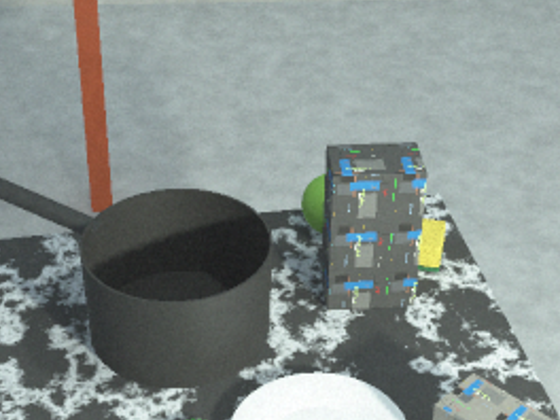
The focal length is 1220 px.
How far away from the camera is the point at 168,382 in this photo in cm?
124.9

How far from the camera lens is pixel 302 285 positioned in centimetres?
139.5

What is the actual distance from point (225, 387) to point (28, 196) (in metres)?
0.295

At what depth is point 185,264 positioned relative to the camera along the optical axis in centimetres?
140.2

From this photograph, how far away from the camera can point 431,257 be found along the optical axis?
1.406m

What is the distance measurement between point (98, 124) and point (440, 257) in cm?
131.7

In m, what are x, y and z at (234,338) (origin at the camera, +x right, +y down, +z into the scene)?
(-0.046, 0.131, 1.242)

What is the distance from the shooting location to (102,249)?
132.8 cm

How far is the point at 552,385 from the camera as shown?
7.425 ft

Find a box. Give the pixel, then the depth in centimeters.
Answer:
(372, 225), 129.6 centimeters

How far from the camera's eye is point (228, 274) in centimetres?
139.4

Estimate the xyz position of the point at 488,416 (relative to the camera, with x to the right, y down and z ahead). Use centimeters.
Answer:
(19.2, 19.0, 111.4)

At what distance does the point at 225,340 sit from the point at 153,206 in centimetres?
19.8

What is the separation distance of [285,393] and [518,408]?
0.242 m

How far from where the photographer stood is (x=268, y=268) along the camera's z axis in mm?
1252
